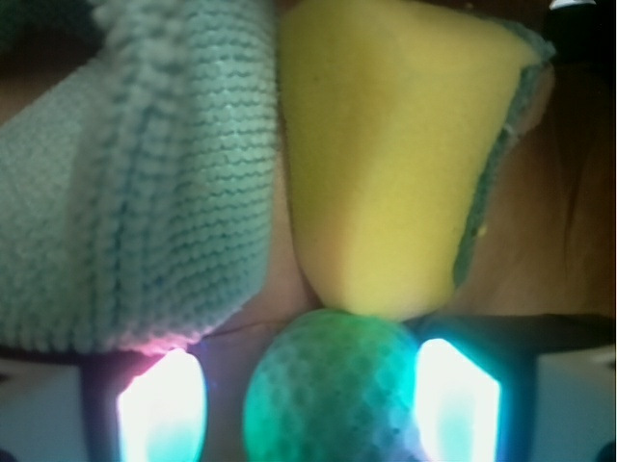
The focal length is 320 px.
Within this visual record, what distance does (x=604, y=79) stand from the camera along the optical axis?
0.096 meters
